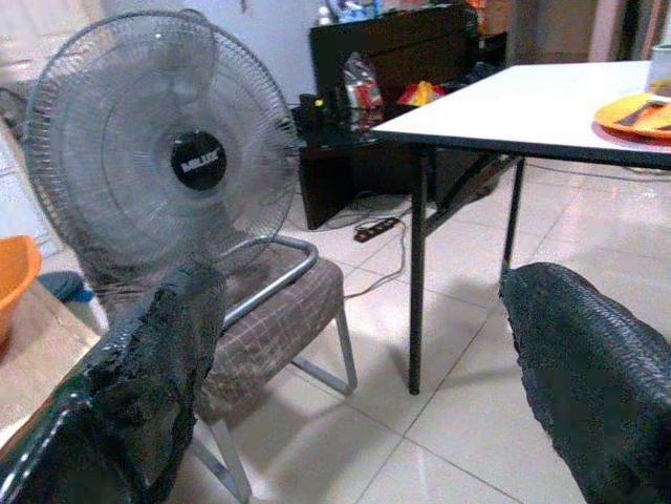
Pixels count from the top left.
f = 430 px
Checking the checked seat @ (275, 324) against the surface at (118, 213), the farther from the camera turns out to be the checked seat @ (275, 324).
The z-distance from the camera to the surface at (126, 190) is 63 cm.
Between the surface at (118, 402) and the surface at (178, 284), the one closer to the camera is the surface at (118, 402).
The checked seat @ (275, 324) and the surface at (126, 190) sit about 33 cm from each other.
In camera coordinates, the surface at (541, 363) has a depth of 8 cm.
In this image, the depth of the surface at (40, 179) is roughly 59 cm.
